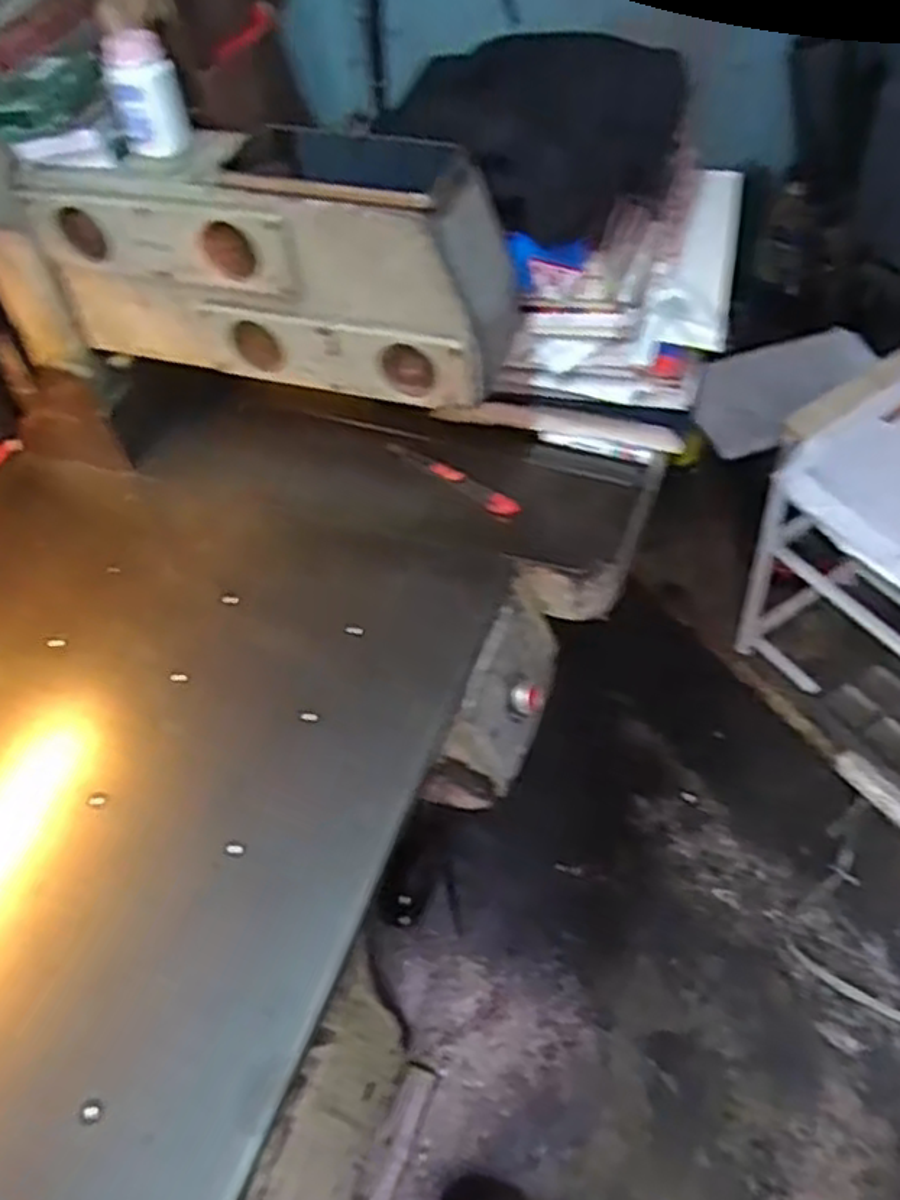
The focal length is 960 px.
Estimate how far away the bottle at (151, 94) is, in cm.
71.1
